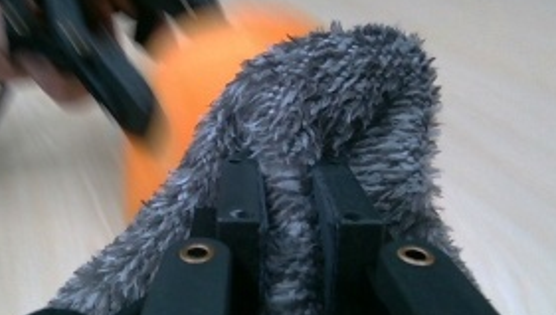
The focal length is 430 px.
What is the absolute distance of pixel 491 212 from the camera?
262 millimetres

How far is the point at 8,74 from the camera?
26.0cm

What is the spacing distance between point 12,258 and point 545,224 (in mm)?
319

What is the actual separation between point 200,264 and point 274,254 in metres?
0.021

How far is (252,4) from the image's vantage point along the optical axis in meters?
0.537

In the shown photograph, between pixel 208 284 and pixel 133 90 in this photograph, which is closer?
pixel 208 284

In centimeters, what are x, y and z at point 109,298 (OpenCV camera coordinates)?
(-3.2, 2.7, 7.9)

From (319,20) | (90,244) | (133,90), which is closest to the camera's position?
(133,90)

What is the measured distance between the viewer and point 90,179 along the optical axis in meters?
0.314

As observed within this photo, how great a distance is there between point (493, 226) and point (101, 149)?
0.282 meters

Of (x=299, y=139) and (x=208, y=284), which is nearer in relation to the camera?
(x=208, y=284)

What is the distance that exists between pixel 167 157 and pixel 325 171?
6.2 centimetres

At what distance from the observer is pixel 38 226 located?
0.280 meters

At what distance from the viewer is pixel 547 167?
0.940 feet

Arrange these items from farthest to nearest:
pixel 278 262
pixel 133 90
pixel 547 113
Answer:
pixel 547 113 → pixel 133 90 → pixel 278 262

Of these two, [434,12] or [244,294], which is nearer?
[244,294]

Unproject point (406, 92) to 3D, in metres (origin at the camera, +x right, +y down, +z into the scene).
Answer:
(0.028, -0.014, 0.096)

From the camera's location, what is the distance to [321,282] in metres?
0.079

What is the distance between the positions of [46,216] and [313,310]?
0.883ft

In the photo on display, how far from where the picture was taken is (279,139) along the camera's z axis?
88 mm

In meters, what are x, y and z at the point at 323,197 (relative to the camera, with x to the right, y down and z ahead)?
(0.008, 0.007, 0.079)

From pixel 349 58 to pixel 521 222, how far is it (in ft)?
0.697

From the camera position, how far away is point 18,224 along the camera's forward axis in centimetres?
28.3
